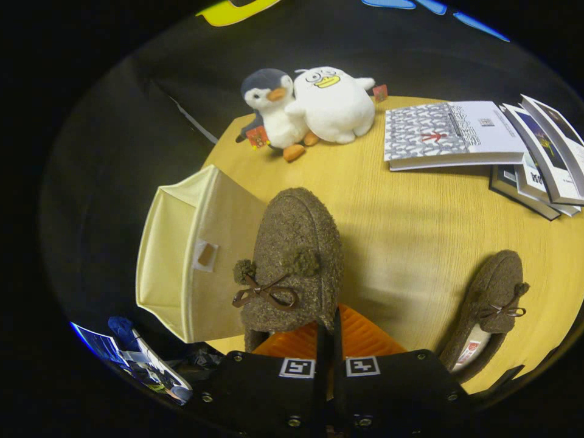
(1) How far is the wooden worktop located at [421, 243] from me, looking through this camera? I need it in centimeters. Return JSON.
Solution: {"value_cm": 24.2}
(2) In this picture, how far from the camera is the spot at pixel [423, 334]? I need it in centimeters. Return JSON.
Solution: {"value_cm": 18.1}
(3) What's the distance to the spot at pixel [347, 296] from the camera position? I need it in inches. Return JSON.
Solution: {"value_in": 10.1}
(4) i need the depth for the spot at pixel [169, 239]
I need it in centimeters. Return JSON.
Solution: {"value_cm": 33.2}
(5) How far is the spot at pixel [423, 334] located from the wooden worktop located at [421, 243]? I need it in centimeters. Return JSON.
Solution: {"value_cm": 16.2}
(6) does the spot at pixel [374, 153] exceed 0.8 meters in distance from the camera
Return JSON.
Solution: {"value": false}
